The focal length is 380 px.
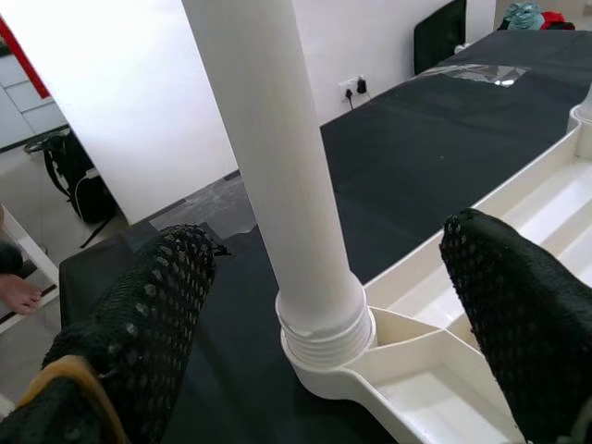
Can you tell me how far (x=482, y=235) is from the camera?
8.4 cm

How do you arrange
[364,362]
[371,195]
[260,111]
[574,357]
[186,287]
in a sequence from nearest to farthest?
1. [574,357]
2. [186,287]
3. [260,111]
4. [364,362]
5. [371,195]

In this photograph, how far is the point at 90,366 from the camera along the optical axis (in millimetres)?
56

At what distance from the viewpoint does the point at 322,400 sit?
0.686 feet

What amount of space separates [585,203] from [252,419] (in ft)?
0.899

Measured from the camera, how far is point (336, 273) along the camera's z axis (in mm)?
185

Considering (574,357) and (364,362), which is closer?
(574,357)

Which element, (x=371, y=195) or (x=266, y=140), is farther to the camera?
(x=371, y=195)

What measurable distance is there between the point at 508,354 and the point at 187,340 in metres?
0.065

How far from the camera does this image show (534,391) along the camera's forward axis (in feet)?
0.218

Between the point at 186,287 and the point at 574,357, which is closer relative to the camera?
the point at 574,357

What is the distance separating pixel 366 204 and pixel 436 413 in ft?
0.638

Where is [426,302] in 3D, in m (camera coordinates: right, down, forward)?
(0.085, 0.055, 0.243)

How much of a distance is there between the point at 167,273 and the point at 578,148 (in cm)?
36.5

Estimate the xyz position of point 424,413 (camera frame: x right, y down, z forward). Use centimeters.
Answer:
(6.2, 9.6, 18.3)

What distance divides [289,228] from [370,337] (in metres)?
0.082

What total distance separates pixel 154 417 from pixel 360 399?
15.2 cm

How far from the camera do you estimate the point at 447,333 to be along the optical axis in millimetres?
191

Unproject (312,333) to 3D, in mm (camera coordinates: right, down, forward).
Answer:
(8, 59, 193)

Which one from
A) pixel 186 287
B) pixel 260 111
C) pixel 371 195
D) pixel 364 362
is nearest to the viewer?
pixel 186 287

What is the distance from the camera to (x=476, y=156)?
14.53 inches

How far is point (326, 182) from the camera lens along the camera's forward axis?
167 mm

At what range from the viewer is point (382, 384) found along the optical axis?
7.78 inches
